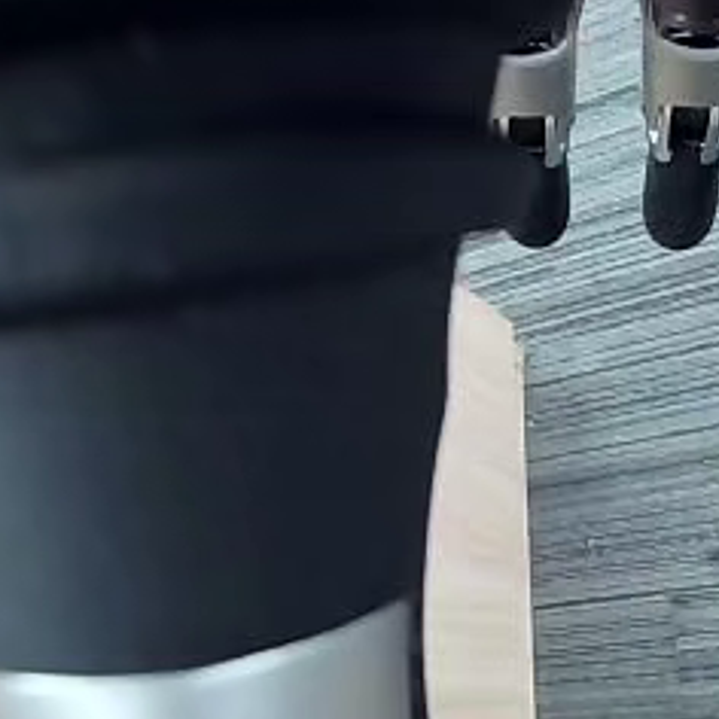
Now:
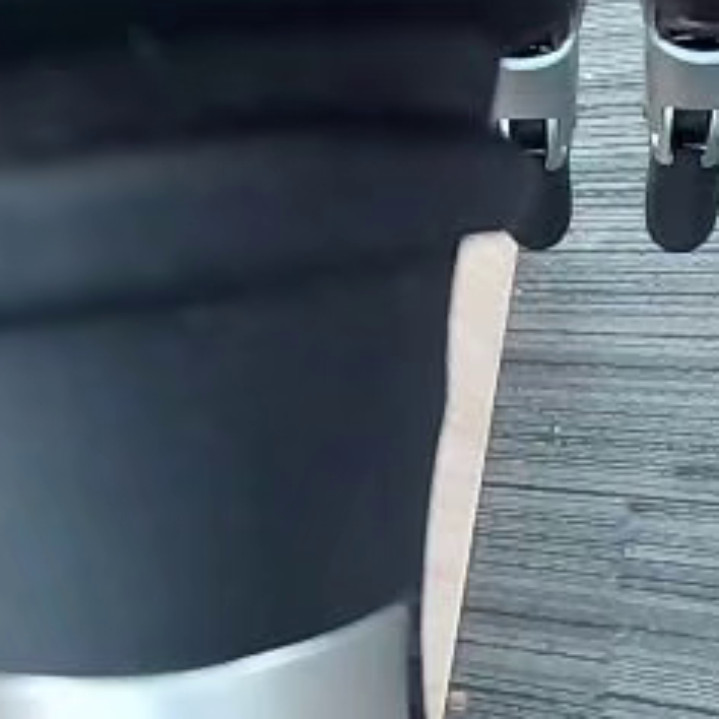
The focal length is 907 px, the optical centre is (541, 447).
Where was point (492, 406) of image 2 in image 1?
[527, 536]
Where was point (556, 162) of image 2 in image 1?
on the gripper
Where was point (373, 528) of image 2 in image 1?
on the gripper
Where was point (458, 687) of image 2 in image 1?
out of view
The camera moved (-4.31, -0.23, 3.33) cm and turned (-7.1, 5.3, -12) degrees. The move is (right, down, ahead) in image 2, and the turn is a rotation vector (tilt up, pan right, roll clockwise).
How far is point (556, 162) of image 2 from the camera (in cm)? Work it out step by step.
Match in image 1: it moves with the camera, so can't triangulate
Depth ≈ 15.2 cm
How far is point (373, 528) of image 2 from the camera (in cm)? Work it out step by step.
Match in image 1: it moves with the camera, so can't triangulate
Depth ≈ 6.2 cm
